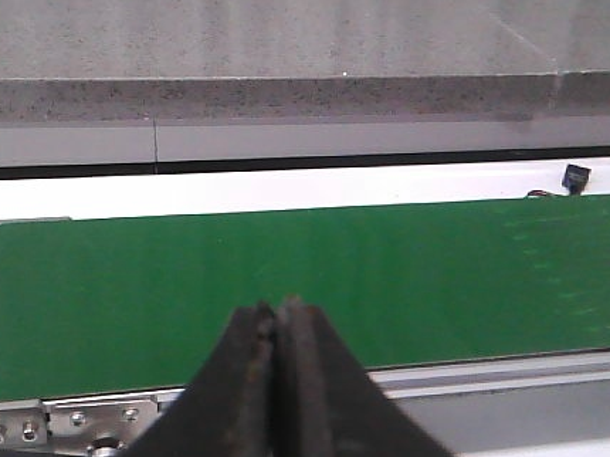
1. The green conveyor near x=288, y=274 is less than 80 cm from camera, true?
Yep
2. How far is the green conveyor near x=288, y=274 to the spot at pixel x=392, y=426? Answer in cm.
34 cm
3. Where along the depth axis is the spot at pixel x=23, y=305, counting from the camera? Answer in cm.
38 cm
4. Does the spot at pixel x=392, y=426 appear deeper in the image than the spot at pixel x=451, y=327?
Nope
